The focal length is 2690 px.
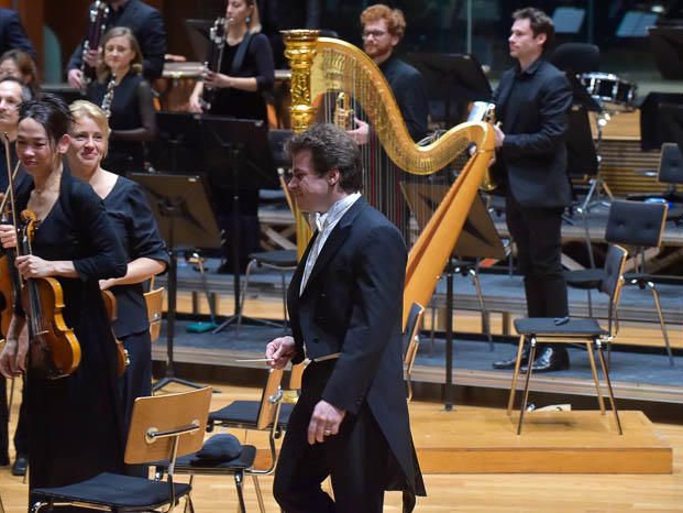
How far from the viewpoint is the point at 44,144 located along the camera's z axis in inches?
299

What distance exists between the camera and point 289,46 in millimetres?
9851

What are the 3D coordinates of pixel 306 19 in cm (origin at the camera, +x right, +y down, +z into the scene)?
(-28, -187, 2117)

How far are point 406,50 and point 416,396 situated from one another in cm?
873

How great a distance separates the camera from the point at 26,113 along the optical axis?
7.63 meters

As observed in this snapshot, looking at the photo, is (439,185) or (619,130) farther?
(619,130)

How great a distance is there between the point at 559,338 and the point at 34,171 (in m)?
4.37

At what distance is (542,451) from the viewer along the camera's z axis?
36.6 ft

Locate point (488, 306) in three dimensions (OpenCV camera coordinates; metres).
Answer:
(0.80, 0.27, 14.53)

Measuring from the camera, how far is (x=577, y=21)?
21.6 m

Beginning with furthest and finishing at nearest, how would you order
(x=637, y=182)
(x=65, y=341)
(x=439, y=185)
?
(x=637, y=182)
(x=439, y=185)
(x=65, y=341)

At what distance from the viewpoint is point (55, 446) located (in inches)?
307

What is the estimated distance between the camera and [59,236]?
7.72 m

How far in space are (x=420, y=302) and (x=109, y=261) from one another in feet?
11.6

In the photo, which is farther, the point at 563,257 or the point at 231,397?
the point at 563,257

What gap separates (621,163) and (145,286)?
5.65 m

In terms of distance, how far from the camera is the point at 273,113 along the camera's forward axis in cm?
1847

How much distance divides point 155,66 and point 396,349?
8.59 m

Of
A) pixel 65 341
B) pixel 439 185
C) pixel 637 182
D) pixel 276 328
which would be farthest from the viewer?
pixel 637 182

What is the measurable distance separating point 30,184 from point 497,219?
9.33 metres

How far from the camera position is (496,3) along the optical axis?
70.1 feet

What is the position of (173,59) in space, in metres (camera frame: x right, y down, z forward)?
(-1.23, -1.43, 19.60)
